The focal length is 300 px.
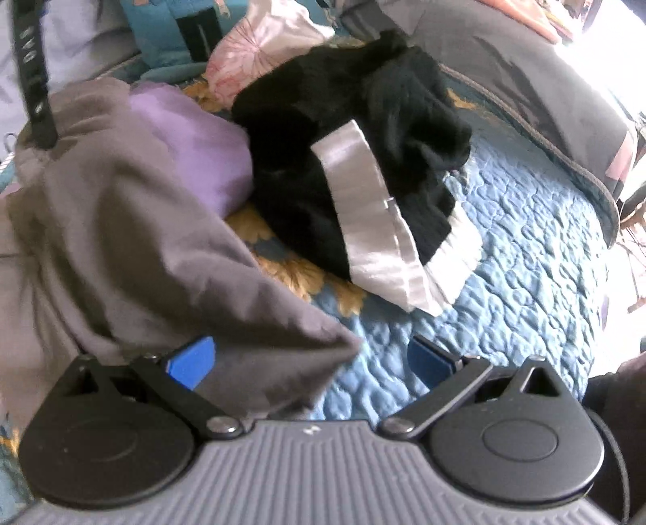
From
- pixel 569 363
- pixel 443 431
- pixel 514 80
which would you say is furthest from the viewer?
pixel 514 80

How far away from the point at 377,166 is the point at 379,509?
19.4 cm

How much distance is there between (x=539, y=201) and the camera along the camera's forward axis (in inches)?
10.98

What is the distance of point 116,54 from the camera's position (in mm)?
277

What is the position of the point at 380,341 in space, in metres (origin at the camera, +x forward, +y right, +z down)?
(0.193, 0.039, 0.046)

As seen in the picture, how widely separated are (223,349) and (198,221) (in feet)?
0.24

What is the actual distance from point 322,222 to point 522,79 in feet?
1.46

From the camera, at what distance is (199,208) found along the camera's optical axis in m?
0.16

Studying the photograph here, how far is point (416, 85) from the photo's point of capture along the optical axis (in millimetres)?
216

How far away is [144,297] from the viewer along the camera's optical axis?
14.7cm

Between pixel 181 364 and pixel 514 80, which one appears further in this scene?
pixel 514 80

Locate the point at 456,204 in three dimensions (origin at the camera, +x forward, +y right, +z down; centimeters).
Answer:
(22.9, 11.1, -5.4)

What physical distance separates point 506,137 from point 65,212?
47.3cm

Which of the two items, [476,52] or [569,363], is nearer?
[569,363]

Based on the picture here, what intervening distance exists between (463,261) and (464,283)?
0.02 m

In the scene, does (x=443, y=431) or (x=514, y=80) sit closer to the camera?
(x=443, y=431)

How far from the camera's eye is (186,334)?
6.23 inches

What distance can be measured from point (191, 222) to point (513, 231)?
273mm

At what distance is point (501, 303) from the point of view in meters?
0.21

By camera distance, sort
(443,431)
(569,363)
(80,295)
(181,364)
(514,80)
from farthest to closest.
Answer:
(514,80) → (569,363) → (80,295) → (181,364) → (443,431)

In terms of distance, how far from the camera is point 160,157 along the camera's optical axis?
0.15 m

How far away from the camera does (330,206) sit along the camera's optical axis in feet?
0.66

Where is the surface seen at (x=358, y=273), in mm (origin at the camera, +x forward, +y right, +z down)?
(200, 25, 2)
